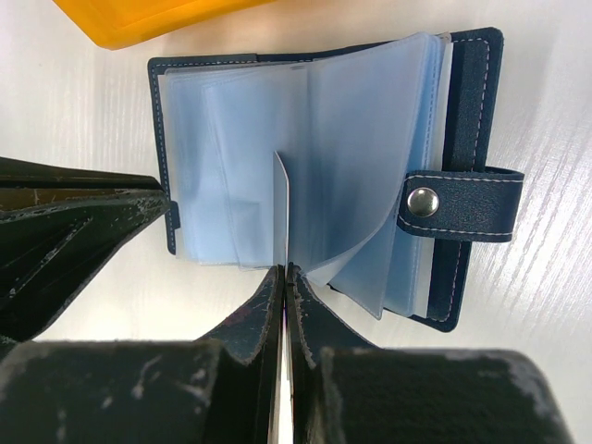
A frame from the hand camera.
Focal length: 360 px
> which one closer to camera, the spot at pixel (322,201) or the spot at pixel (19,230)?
The spot at pixel (19,230).
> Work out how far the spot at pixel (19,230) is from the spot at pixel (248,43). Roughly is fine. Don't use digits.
Five inches.
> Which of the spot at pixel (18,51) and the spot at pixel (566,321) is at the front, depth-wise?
The spot at pixel (566,321).
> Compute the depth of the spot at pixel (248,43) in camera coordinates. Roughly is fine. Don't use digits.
Seven inches.
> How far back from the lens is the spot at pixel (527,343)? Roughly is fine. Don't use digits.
Six inches.
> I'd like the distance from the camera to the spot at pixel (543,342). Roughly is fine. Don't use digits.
Six inches.
